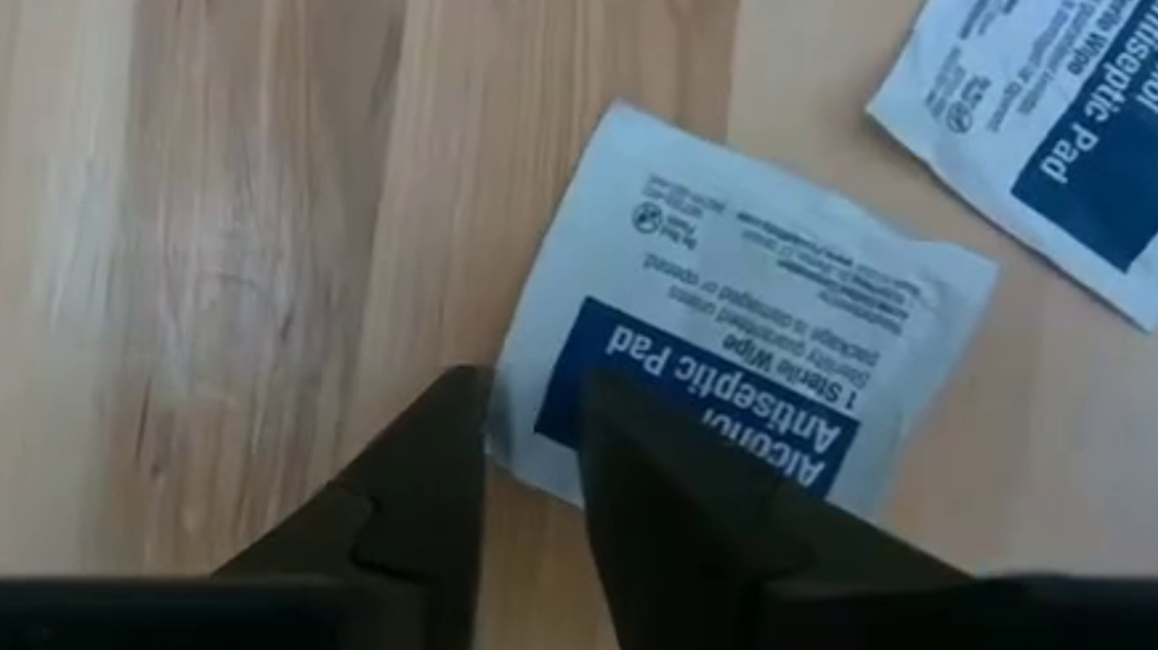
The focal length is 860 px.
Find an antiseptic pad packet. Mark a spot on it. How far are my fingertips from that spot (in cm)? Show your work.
Where the fingertips would meet: at (537, 410), depth ≈ 11.0 cm
Antiseptic pad packet: at (744, 346), depth ≈ 9.9 cm
Ahead = object depth - fingertip depth = 9.9 - 11.0 = -1.1 cm
Right of the fingertips ≈ 2.3 cm
Down from the fingertips ≈ -0.9 cm
Total distance = √(ahead² + right² + down²) = √((-1.1)² + 2.3² + (-0.9)²) = 2.7 cm
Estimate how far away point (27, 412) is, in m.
0.10
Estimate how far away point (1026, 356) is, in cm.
9.9
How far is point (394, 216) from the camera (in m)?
0.10
